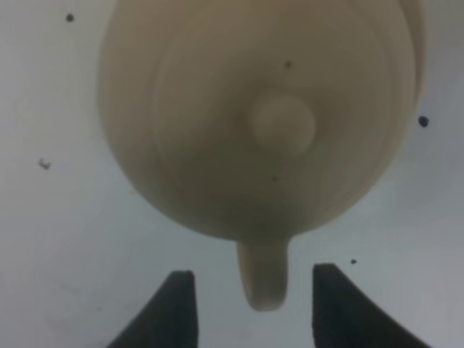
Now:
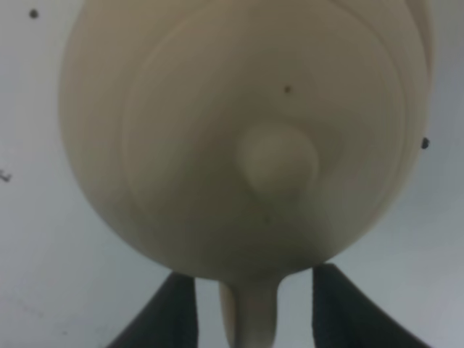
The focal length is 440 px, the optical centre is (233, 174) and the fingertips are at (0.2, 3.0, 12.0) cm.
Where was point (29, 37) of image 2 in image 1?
[66, 39]
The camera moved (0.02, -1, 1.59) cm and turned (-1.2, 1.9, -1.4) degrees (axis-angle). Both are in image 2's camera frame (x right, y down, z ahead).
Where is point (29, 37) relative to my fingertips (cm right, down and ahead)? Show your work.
In image 1: (66, 39)
Lens distortion: small
Corrected for the turn = (66, 39) rotated by (1.2, -1.9, 1.4) degrees = (51, 23)
Disparity in x = 51 - 29 = 22 px
Pixels from centre = 51 - 233 = -182 px
Depth = (focal length * move right - pixels from centre * move ahead) / disparity = (440 * 0.02 - (-182) * 1.59) / 22 = (8.8 - (-289.38)) / 22 = 298.18 / 22 = 13.6 cm
Right of the camera = (x - centre x) * depth / focal length = (29 - 233) * 13.6 / 440 = -6.3 cm
Down from the camera = (y - centre y) * depth / focal length = (37 - 174) * 13.6 / 440 = -4.2 cm
Offset = (right, down, depth) - fingertips = (-6.3, -4.2, 13.6) - (0.2, 3.0, 12.0) = (-6.5, -7.2, 1.6) cm
Would closing now pinch that exact spot? no
